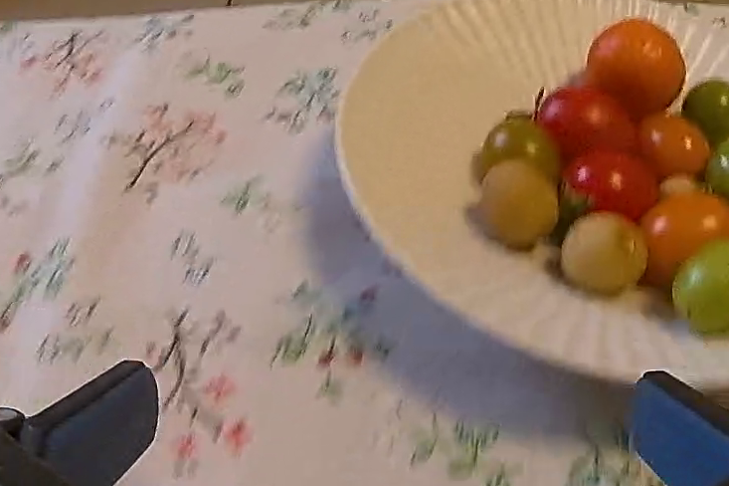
What's the range from the camera to the white ribbed plate in cm? No need to be exact. Format: JSON

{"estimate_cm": 31}

What's the range from the camera to the tomato at <635, 62> in cm? No need to be exact. Format: JSON

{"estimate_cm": 28}

What's the range from the camera to the orange fruit at <678, 224> in cm? No need to be exact. Format: JSON

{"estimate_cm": 23}

Before I do anything, I need to know how wide the tomato at <635, 62> is. [cm] No need to be exact. Format: JSON

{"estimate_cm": 4}

